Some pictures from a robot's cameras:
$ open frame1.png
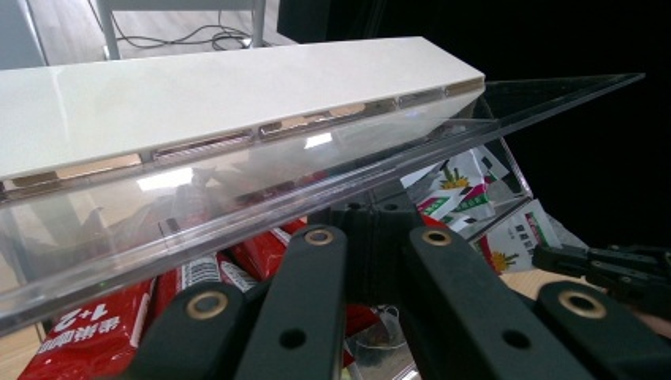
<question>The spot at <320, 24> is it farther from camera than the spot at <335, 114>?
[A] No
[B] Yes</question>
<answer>B</answer>
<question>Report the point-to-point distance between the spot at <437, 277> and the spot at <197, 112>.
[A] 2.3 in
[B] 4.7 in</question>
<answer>B</answer>
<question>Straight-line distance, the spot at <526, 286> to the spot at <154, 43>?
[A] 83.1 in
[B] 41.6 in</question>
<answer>A</answer>
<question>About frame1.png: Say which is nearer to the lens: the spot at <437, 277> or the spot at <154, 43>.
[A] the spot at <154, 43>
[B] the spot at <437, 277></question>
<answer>B</answer>
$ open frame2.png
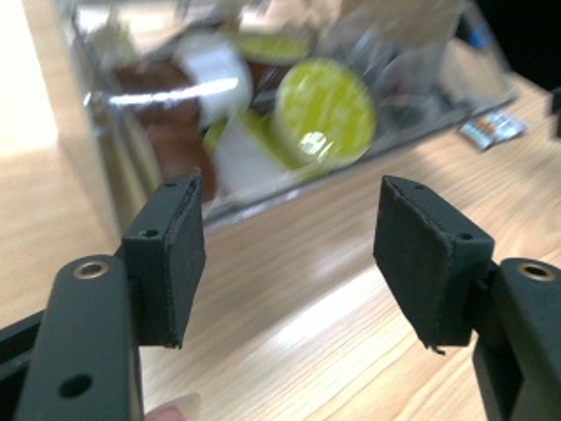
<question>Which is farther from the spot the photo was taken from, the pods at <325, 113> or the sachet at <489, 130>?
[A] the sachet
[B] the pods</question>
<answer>A</answer>
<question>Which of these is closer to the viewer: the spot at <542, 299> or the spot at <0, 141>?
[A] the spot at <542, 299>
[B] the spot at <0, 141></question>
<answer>A</answer>
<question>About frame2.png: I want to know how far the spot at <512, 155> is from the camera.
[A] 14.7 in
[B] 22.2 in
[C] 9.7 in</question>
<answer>A</answer>
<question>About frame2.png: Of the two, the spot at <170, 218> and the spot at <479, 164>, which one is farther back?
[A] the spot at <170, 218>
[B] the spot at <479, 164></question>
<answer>B</answer>
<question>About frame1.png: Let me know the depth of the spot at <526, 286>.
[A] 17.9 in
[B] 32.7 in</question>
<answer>A</answer>
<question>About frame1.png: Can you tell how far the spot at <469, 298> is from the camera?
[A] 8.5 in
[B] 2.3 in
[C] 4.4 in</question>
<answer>B</answer>
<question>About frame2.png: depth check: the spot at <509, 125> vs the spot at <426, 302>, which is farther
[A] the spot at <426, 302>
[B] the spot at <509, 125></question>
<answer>B</answer>
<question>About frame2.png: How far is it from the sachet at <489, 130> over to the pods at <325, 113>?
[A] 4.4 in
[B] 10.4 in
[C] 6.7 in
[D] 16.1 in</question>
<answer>B</answer>
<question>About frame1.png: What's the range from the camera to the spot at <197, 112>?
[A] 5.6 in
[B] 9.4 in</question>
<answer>A</answer>
